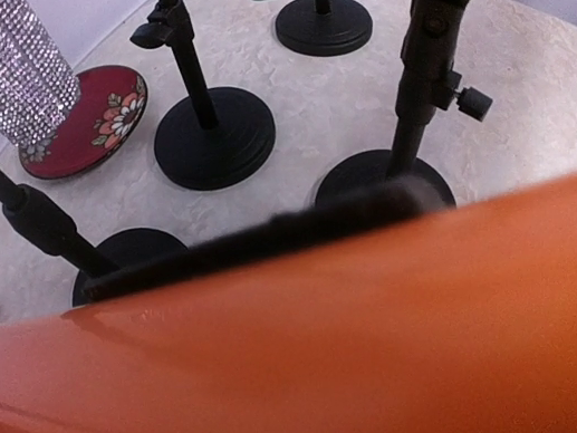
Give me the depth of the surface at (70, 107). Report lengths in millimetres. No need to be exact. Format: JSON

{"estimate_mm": 124}

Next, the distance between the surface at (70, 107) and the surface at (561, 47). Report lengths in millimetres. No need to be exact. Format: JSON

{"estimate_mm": 542}

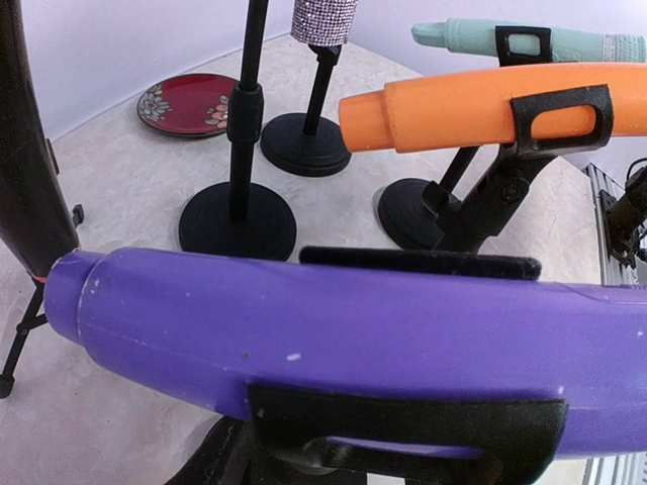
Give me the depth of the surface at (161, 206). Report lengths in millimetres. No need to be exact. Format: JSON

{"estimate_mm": 327}

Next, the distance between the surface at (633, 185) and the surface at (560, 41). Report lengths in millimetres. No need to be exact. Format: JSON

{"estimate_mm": 419}

